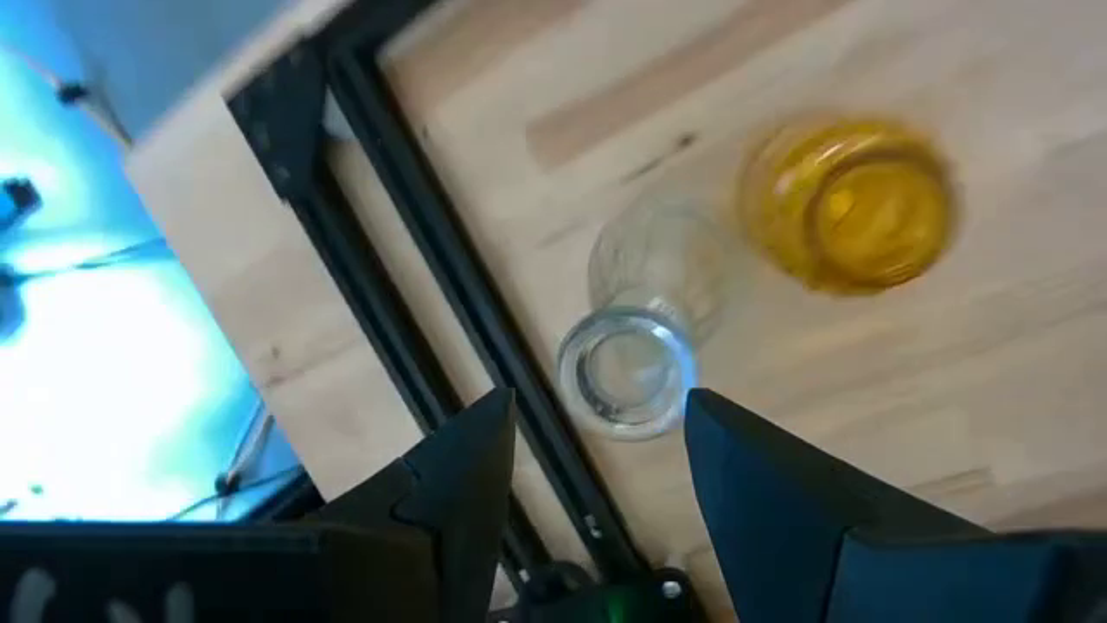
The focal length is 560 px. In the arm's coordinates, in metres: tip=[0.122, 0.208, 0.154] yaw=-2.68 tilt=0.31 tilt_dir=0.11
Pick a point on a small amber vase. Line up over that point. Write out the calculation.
Small amber vase: at (848, 210)
Going straight down, the gripper lands at: (684, 273)
Error right in the picture ≈ 0.050 m
Error up in the picture ≈ 0.036 m
Picture right, in the arm's axes = (cos(yaw), sin(yaw)) = (cos(-2.68), sin(-2.68)) = (-0.895, -0.445)
Picture up, in the arm's axes = (-sin(yaw), cos(yaw)) = (0.445, -0.895)
Move = error right · picture right + error up · picture up = 0.050 · (-0.895, -0.445) + 0.036 · (0.445, -0.895) = (-0.029, -0.054) m
Target = tip + move = (0.122, 0.208) + (-0.029, -0.054) = (0.093, 0.154) m
Length of the move = √((-0.029)² + (-0.054)²) = 0.061 m
Lined up already (within 0.02 m)? 0.061 ≥ 0.02, so no
